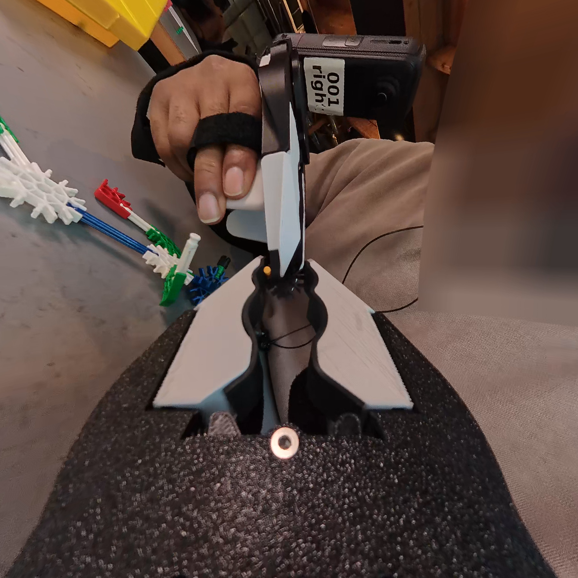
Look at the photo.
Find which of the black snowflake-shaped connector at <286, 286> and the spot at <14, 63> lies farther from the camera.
spot at <14, 63>
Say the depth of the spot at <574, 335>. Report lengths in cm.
18.9
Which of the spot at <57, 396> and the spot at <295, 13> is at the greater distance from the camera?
spot at <295, 13>
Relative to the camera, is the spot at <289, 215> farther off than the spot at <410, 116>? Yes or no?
No.
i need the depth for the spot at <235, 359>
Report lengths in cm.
7.5
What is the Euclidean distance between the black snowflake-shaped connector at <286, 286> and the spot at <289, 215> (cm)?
4.1
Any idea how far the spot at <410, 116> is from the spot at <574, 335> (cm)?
512.0
